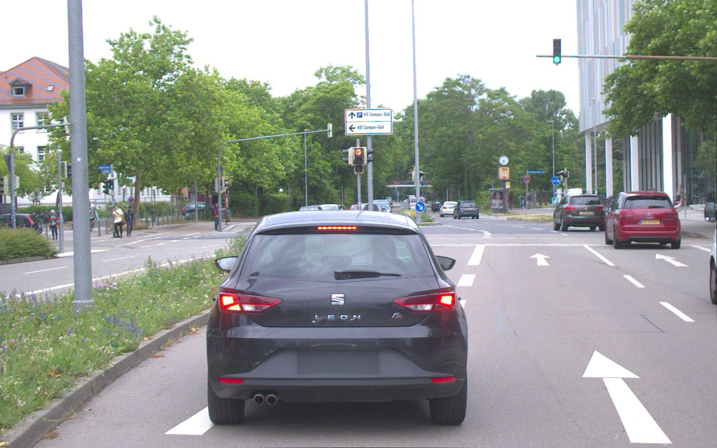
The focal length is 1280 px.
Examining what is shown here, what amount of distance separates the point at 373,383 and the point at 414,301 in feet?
1.79

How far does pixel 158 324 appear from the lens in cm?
1386

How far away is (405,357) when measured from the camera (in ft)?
24.8

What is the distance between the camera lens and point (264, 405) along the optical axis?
24.6 feet

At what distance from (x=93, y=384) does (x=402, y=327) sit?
281 cm

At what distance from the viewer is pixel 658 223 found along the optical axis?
34.4 meters

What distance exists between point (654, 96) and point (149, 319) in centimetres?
4008

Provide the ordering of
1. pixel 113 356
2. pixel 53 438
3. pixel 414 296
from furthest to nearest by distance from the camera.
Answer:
pixel 113 356, pixel 53 438, pixel 414 296

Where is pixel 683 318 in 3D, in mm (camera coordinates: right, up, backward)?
(4315, -1294, -16834)

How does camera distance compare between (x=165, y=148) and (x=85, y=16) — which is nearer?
(x=85, y=16)

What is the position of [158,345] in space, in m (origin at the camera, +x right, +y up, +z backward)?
(-1.93, -1.23, -12.50)

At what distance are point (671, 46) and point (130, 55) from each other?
128ft

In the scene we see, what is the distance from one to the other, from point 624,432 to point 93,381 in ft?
13.5

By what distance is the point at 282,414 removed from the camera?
7774mm

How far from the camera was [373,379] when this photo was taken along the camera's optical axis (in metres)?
7.60

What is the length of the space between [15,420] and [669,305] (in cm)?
1287

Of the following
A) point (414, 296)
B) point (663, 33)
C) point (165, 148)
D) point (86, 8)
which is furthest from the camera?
point (165, 148)

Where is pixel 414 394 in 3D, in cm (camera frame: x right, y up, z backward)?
(34, -102, -752)

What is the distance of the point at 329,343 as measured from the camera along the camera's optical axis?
7551 millimetres

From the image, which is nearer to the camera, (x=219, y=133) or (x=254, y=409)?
(x=254, y=409)

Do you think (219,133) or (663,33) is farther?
(219,133)

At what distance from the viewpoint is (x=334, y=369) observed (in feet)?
24.7

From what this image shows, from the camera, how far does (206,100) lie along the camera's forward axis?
76.0m
